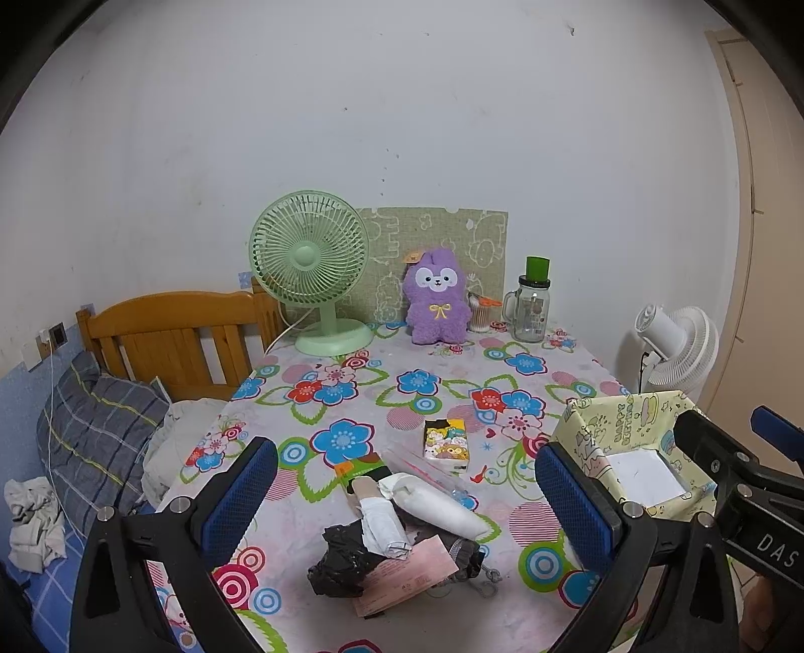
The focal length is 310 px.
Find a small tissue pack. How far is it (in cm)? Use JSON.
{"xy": [446, 445], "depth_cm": 34.2}
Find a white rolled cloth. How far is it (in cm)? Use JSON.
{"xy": [437, 505], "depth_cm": 22.4}
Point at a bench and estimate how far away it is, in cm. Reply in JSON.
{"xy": [543, 397], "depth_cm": 46.1}
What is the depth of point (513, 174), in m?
0.623
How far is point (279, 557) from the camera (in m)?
0.227
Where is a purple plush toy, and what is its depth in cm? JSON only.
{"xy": [436, 299], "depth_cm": 63.3}
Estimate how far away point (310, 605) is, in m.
0.186
